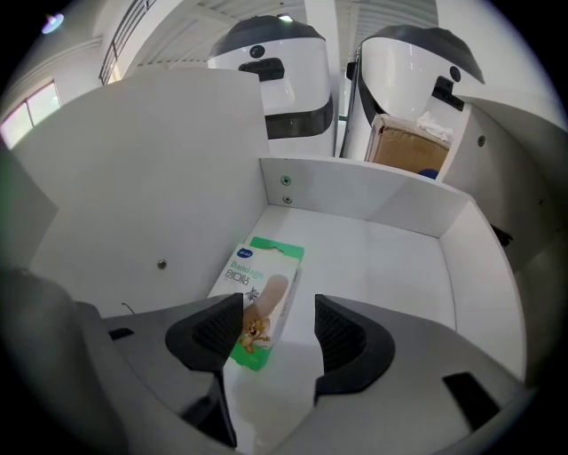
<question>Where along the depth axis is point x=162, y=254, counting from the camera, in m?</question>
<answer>0.087 metres</answer>
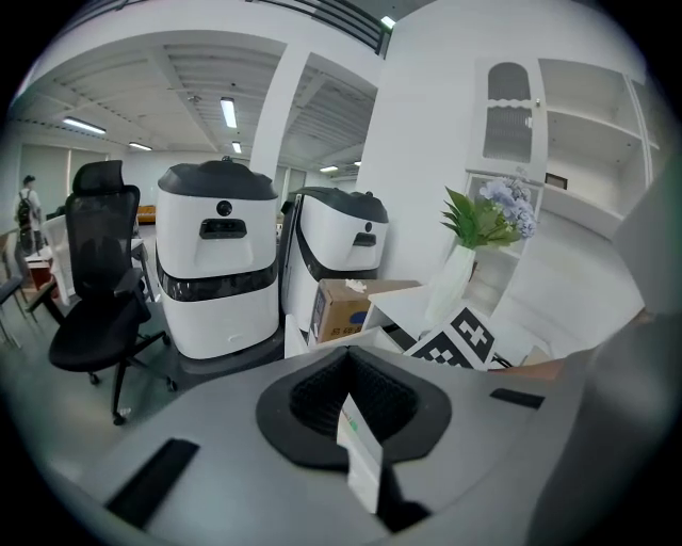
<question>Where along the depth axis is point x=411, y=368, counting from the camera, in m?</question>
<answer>0.076 metres</answer>
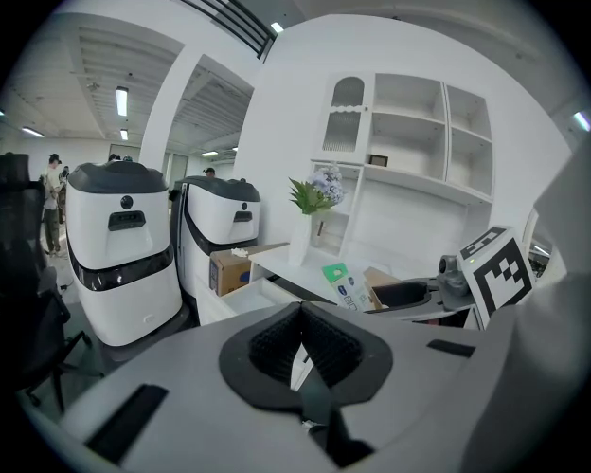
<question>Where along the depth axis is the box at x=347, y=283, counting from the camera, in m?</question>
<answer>0.166 metres</answer>
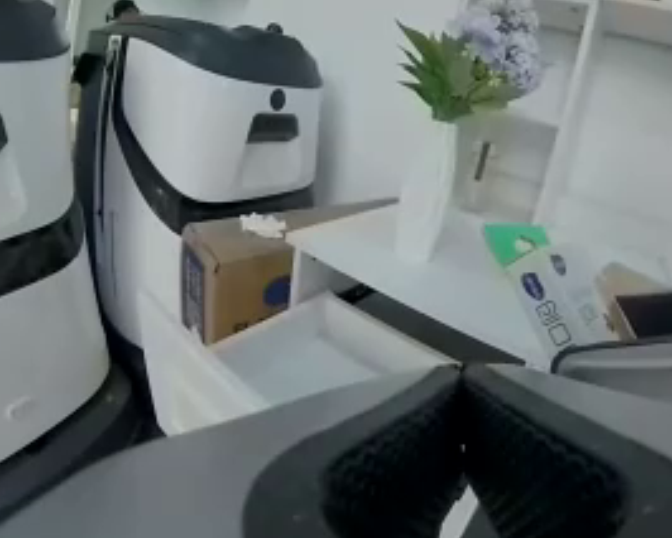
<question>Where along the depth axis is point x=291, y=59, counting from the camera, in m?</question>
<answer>0.897 metres</answer>
